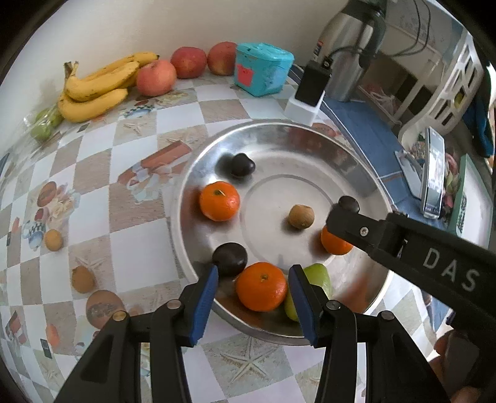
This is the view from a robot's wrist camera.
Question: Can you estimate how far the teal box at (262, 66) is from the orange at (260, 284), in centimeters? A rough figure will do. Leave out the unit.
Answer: 30

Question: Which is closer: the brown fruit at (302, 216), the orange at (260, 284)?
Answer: orange

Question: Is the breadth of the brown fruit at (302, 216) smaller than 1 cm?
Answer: Nope

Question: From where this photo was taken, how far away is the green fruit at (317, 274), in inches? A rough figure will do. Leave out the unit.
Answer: 6

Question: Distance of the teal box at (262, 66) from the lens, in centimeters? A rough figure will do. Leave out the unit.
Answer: 23

